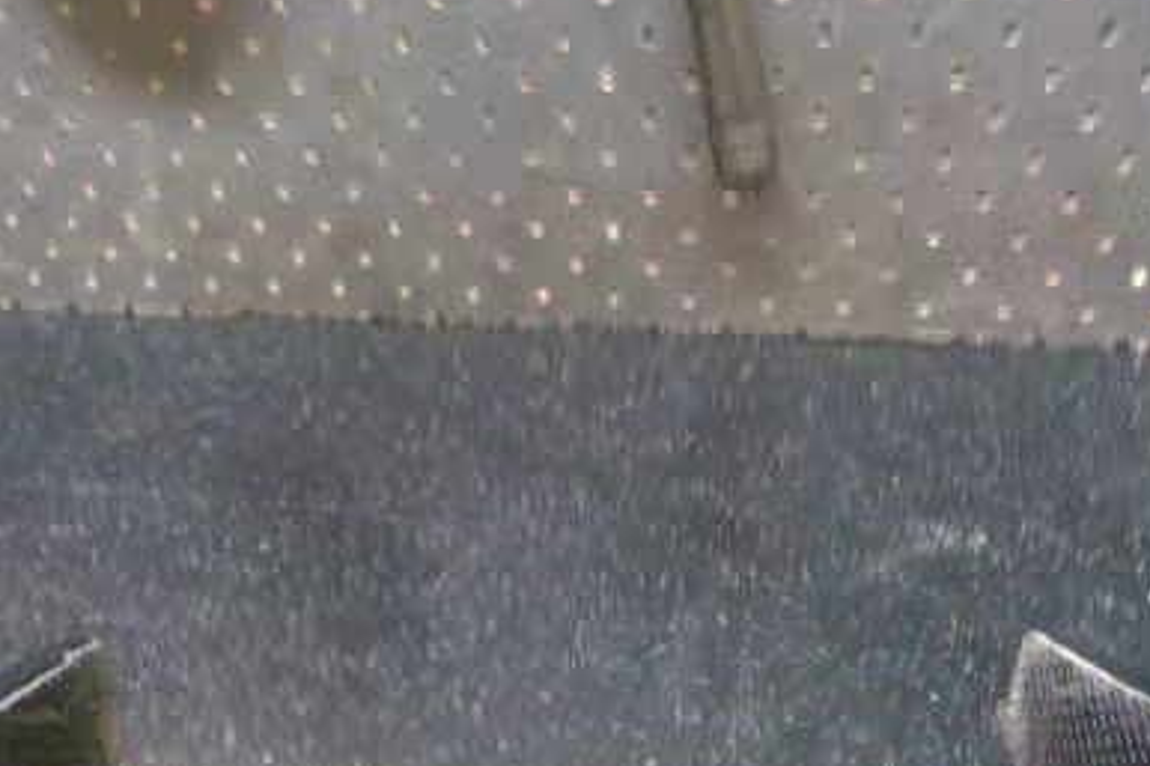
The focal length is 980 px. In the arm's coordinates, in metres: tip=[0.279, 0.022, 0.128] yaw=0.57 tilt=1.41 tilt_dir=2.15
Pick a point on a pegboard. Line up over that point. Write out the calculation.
Pegboard: pixel (281, 78)
Going straight down, the gripper lands: below the image
Offset right in the image: about -0.100 m
Offset up in the image: about 0.247 m
Image right, in the arm's axes = (cos(yaw), sin(yaw)) = (cos(0.57), sin(0.57)) = (0.842, 0.540)
Image up, in the arm's axes = (-sin(yaw), cos(yaw)) = (-0.540, 0.842)
Move = offset right * image right + offset up * image up = -0.100 * (0.842, 0.540) + 0.247 * (-0.540, 0.842) = (-0.218, 0.154) m
Target = tip + move = (0.279, 0.022) + (-0.218, 0.154) = (0.061, 0.176) m
Distance to move = sqrt((-0.218)^2 + 0.154^2) = 0.267 m
Lined up before the move (within 0.02 m)? 0.267 >= 0.02, so no
